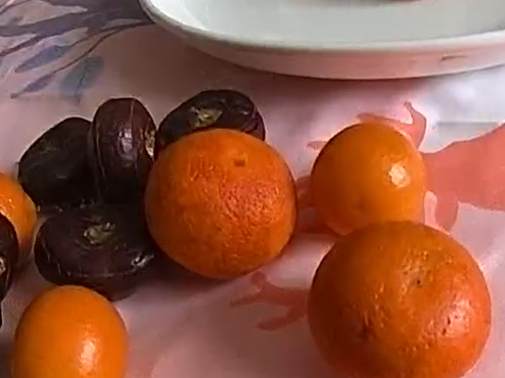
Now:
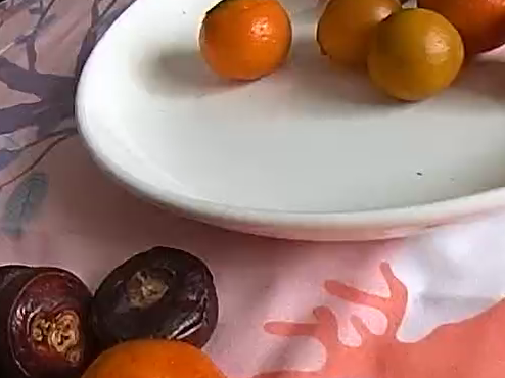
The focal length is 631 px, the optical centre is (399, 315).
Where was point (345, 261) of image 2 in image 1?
[372, 98]
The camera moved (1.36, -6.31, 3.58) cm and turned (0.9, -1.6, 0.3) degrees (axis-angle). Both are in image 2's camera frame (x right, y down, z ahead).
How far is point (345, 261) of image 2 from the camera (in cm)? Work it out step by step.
Same point in image 1: (372, 98)
Lens distortion: too large to triangulate
Estimated depth ≈ 20.2 cm
